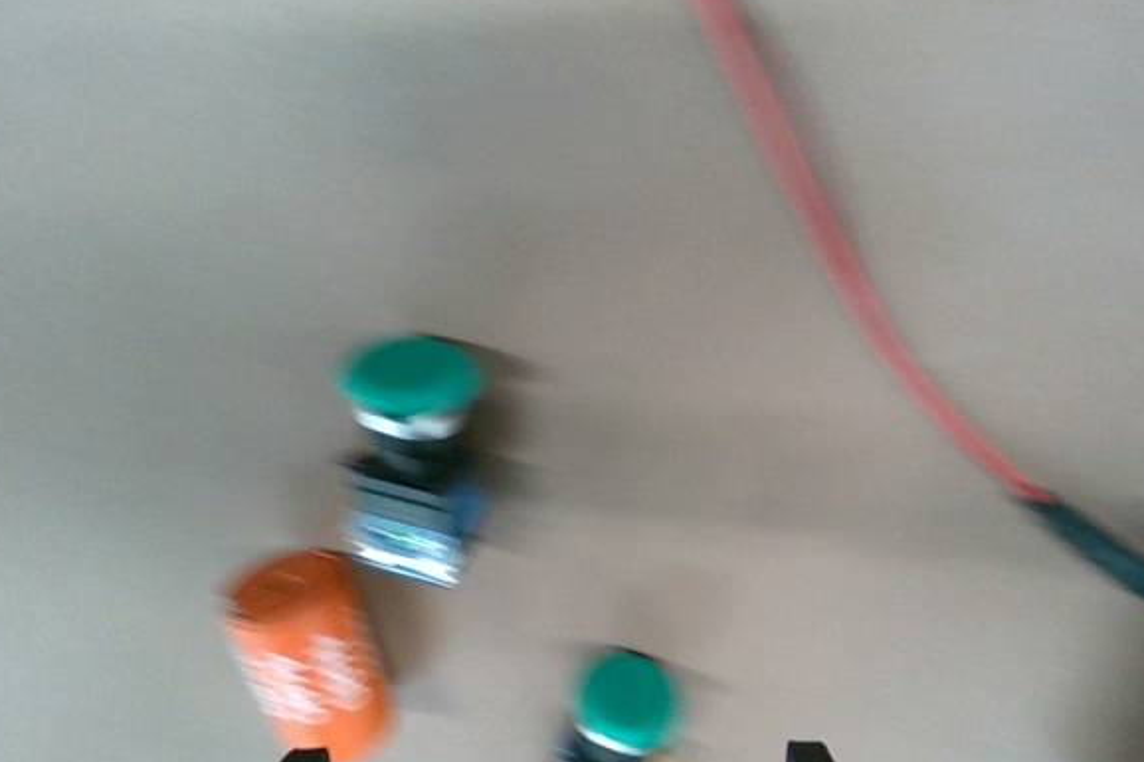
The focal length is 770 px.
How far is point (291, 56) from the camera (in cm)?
20.8
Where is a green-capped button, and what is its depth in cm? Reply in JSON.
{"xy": [396, 375], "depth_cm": 22.6}
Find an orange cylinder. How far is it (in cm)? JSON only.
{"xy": [299, 632], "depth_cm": 27.9}
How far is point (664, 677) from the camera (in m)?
0.29
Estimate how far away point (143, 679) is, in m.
0.39
